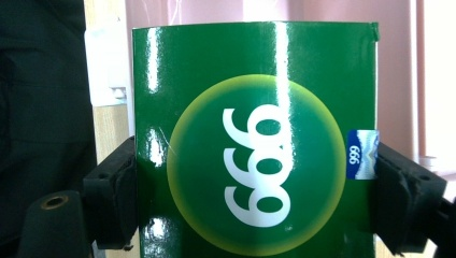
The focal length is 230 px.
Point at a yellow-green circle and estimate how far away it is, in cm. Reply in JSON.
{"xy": [288, 89], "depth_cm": 6.8}
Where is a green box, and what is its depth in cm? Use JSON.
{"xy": [255, 90], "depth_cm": 6.8}
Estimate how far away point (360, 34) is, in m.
0.068
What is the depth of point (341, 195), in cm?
7.3
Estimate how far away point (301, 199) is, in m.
0.072
